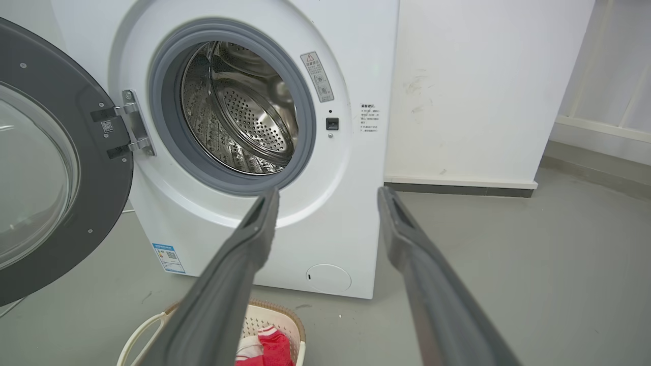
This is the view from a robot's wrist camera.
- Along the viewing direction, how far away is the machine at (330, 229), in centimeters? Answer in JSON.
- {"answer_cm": 54.6}
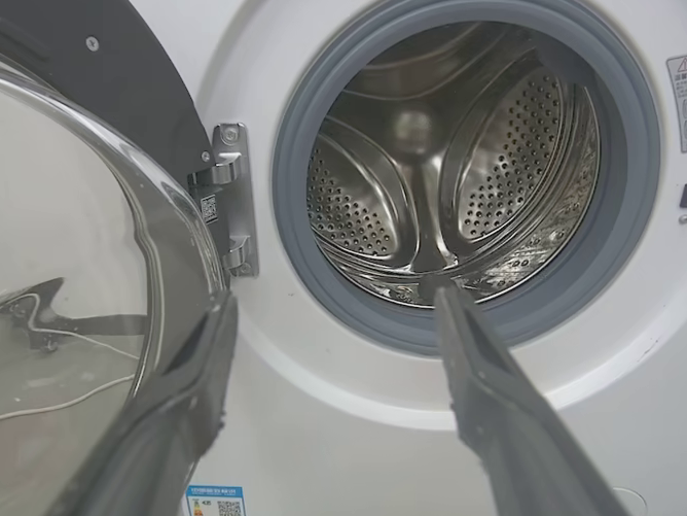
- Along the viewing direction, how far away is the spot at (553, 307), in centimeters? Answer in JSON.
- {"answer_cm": 49.6}
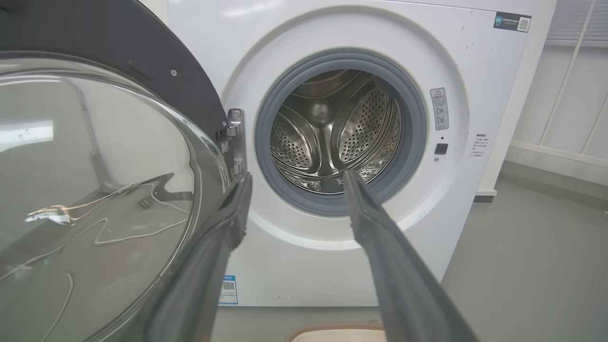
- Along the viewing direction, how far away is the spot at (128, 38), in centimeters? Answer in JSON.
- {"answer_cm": 23.4}
